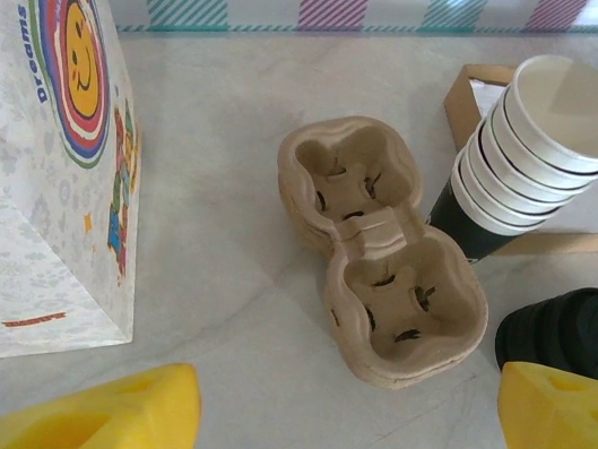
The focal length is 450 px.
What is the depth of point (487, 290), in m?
0.43
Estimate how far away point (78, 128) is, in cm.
22.5
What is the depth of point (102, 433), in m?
0.06
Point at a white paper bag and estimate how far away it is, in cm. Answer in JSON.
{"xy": [58, 139], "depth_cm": 19.8}
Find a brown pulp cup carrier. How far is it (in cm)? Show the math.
Position in the image: (380, 252)
Edge pixels: (322, 121), (434, 373)
Apparent span = sqrt((434 - 322)^2 + (373 - 121)^2) = 276 px
Actual span: about 21.8 cm
Distance = focal length * actual span / apparent span = 450 * 21.8 / 276 = 35.5 cm
